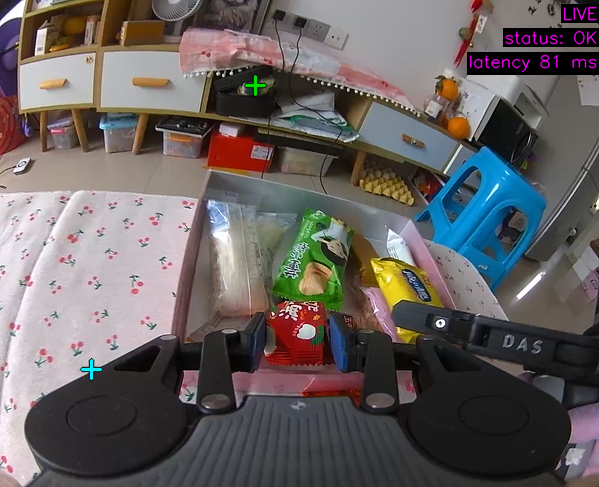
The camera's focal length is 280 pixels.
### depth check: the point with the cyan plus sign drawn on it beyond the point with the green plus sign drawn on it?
No

